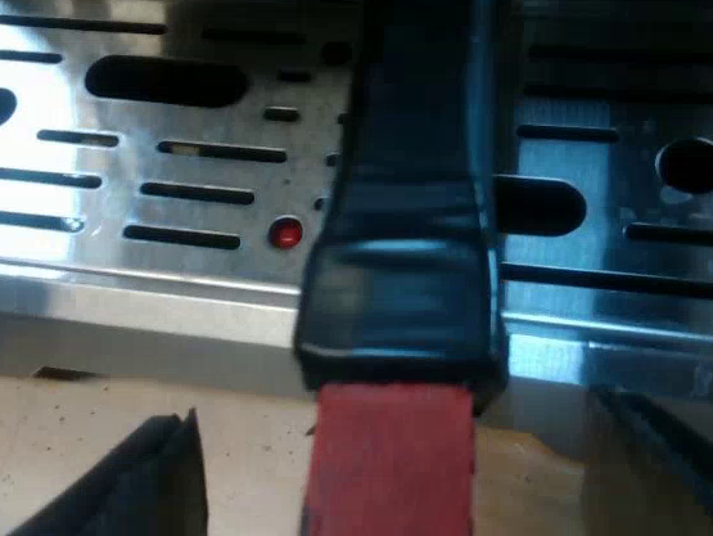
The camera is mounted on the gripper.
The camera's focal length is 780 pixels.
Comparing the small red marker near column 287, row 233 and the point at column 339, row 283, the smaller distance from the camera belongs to the point at column 339, row 283.
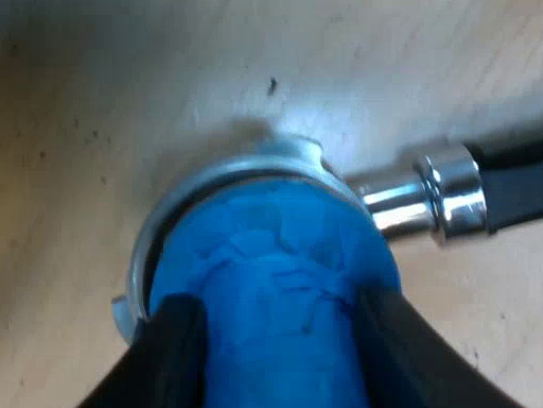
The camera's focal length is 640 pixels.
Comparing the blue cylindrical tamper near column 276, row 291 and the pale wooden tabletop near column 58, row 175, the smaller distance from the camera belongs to the blue cylindrical tamper.
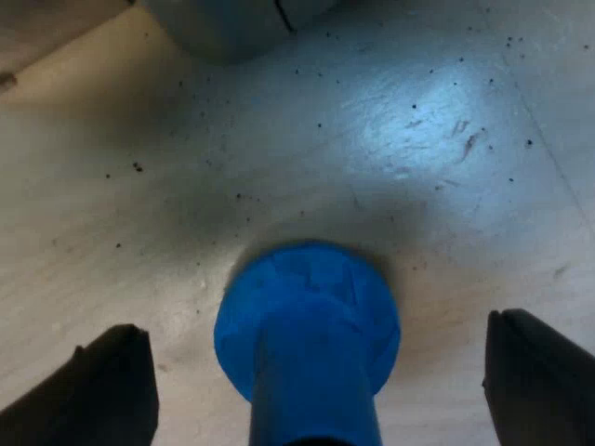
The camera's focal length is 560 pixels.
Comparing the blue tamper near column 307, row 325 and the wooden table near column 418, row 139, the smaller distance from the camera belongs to the blue tamper.
